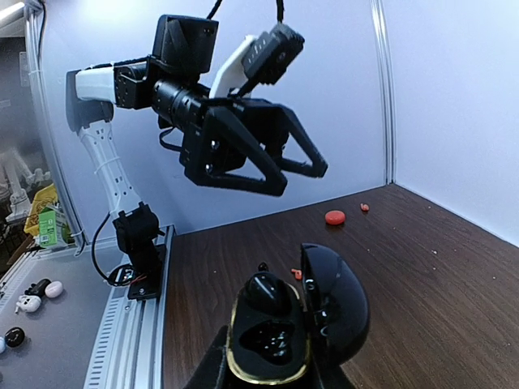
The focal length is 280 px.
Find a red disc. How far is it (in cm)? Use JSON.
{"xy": [336, 218], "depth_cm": 64.6}
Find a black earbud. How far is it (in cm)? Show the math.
Location: (265, 293)
Endpoints: (245, 284), (290, 301)
Size in pixels = √((290 - 245)² + (301 - 284)²) = 48 px
Actual size ≈ 1.5 cm
Distance from the camera = focal length · actual size / size in pixels = 280 · 1.5 / 48 = 8.8 cm
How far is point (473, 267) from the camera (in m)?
0.403
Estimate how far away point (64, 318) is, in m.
0.411
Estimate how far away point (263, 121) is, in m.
0.264
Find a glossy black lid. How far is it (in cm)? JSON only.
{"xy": [336, 297], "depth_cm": 7.6}
